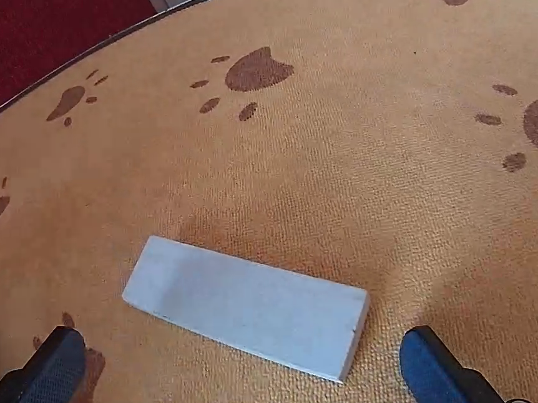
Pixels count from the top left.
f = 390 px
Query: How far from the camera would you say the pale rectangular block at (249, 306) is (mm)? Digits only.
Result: 125
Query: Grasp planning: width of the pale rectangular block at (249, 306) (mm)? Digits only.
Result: 30
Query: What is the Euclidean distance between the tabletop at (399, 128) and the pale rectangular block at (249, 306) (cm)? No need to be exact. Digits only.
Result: 10
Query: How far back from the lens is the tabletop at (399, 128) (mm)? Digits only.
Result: 158
